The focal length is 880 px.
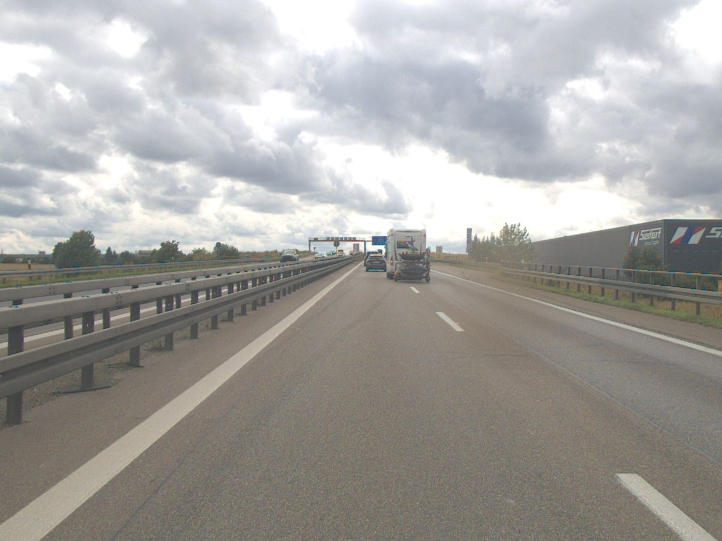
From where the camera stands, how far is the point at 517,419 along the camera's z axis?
8030mm

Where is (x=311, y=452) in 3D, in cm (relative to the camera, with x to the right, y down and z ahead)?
(-38, 134, 683)

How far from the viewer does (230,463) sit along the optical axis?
646cm

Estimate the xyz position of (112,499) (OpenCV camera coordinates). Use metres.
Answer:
(-1.54, 1.36, 5.57)

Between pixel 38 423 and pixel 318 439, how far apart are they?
8.88 feet

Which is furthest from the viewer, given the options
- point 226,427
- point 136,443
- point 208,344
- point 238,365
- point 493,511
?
point 208,344

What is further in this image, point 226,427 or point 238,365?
point 238,365

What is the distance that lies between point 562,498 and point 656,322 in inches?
643

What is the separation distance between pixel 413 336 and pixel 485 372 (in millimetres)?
4952

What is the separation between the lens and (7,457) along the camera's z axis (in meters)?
6.74

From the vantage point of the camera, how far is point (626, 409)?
892 cm

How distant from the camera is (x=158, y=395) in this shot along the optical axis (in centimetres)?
971

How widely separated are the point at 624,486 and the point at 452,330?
39.1ft

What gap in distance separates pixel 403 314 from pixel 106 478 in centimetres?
1629

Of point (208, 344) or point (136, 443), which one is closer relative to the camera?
point (136, 443)

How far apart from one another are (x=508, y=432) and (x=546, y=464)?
1098 millimetres

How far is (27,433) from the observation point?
7684 mm

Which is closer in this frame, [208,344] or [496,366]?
[496,366]

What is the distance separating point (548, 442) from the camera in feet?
23.9

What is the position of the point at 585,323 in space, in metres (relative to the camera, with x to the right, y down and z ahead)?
(5.10, 1.16, 19.87)

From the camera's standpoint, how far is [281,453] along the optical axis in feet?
22.5

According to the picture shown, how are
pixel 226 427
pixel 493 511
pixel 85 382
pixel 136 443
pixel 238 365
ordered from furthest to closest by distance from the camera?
pixel 238 365
pixel 85 382
pixel 226 427
pixel 136 443
pixel 493 511

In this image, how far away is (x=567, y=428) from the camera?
7.77 metres
